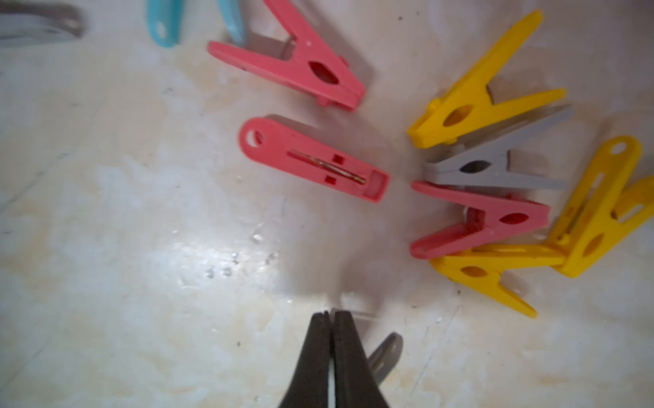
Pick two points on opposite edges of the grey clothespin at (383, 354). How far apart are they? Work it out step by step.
Physical span ≈ 1.2 cm
Edges: (377, 348), (395, 365)
Span in pixels = √((395 − 377)² + (365 − 348)²) = 25 px
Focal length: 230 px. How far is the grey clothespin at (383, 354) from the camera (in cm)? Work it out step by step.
Depth = focal length × physical span / span in pixels = 230 × 1.2 / 25 = 11.0 cm
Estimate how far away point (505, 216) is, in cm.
9.6
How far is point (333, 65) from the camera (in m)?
0.08
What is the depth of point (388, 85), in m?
0.09
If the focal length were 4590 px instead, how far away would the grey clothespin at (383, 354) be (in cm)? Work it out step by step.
Depth = focal length × physical span / span in pixels = 4590 × 1.2 / 25 = 220.3 cm
